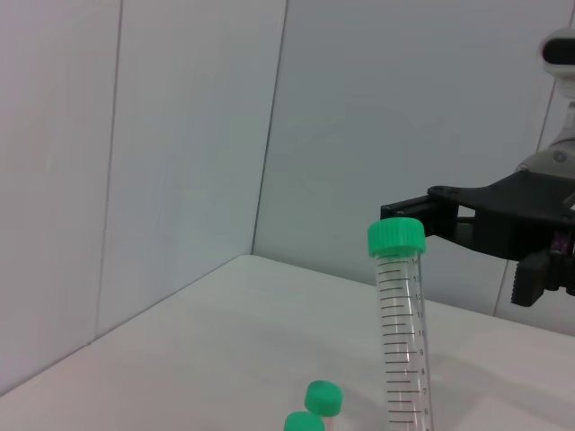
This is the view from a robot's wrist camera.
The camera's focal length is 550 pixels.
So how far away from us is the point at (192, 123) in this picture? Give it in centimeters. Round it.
63 centimeters
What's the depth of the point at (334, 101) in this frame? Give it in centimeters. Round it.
83 centimeters
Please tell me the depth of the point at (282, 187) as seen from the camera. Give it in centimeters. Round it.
88 centimeters
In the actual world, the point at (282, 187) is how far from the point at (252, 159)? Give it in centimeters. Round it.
8 centimeters
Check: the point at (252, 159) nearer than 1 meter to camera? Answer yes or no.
yes
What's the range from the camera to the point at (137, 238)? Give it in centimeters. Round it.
58 centimeters
